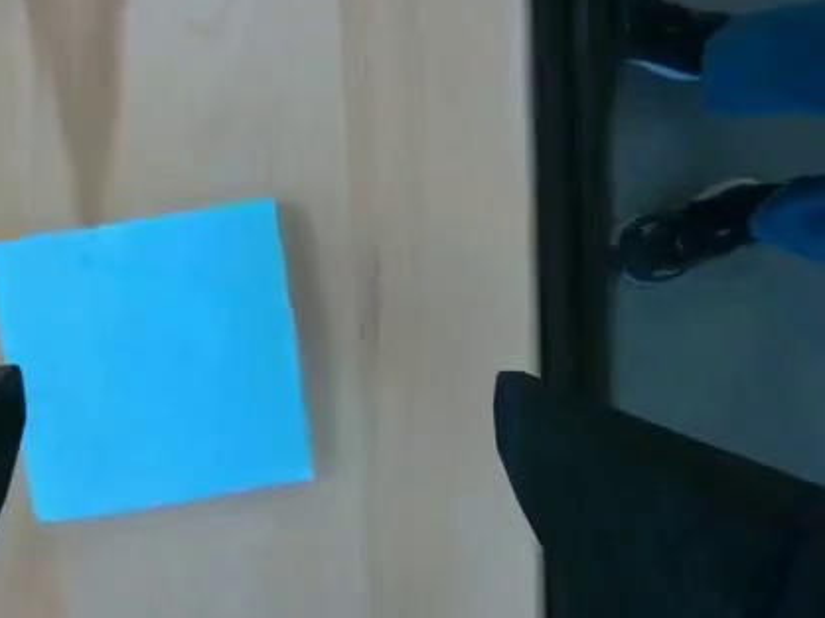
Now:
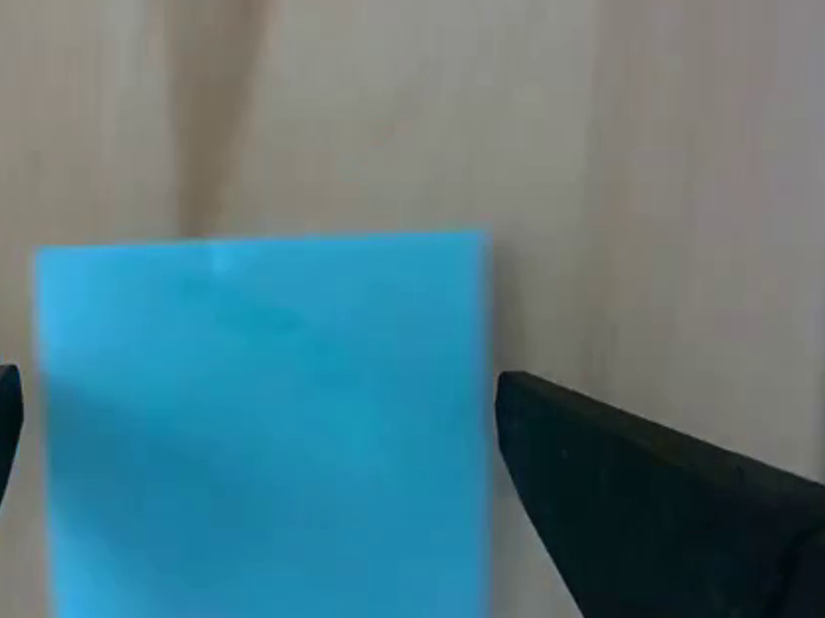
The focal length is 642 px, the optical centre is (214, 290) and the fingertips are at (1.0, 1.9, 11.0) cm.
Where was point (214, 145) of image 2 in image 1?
[94, 161]
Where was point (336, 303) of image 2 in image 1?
[188, 257]
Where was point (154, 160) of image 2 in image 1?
[55, 177]
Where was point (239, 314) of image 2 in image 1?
[124, 271]
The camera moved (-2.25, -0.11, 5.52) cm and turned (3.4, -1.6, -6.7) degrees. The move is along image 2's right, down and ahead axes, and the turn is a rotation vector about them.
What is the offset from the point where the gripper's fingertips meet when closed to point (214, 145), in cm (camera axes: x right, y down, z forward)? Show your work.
Same point in image 1: (94, 161)
Lens distortion: small
With the camera's turn undone = (94, 161) rotated by (-3.4, 1.6, 6.7) degrees = (127, 189)
Disparity in x = 127 - 214 = -87 px
Pixels from centre = 127 - 214 = -87 px
Depth = (focal length * move right - pixels from centre * move ahead) / disparity = (642 * (-2.25) - (-87) * 5.52) / (-87) = (-1444.5 - (-480.24)) / (-87) = -964.26 / (-87) = 11.1 cm
Right of the camera = (x - centre x) * depth / focal length = (214 - 214) * 11.1 / 642 = 0.0 cm
Down from the camera = (y - centre y) * depth / focal length = (145 - 290) * 11.1 / 642 = -2.5 cm
Offset = (right, down, depth) - fingertips = (0.0, -2.5, 11.1) - (1.0, 1.9, 11.0) = (-1.0, -4.4, 0.1) cm
Is that point where the fingertips would close? no
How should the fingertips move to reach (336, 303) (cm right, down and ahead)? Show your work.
Same point in image 1: (188, 257)
Lens distortion: small
With the camera's turn undone = (188, 257) rotated by (-3.4, 1.6, 6.7) degrees = (208, 293)
Disparity in x = 208 - 336 = -128 px
Pixels from centre = 208 - 214 = -6 px
Depth = (focal length * move right - pixels from centre * move ahead) / disparity = (642 * (-2.25) - (-6) * 5.52) / (-128) = (-1444.5 - (-33.12)) / (-128) = -1411.38 / (-128) = 11.0 cm
Right of the camera = (x - centre x) * depth / focal length = (336 - 214) * 11.0 / 642 = 2.1 cm
Down from the camera = (y - centre y) * depth / focal length = (303 - 290) * 11.0 / 642 = 0.2 cm
Offset = (right, down, depth) - fingertips = (2.1, 0.2, 11.0) - (1.0, 1.9, 11.0) = (1.1, -1.7, 0.0) cm
Is that point where the fingertips would close? maybe
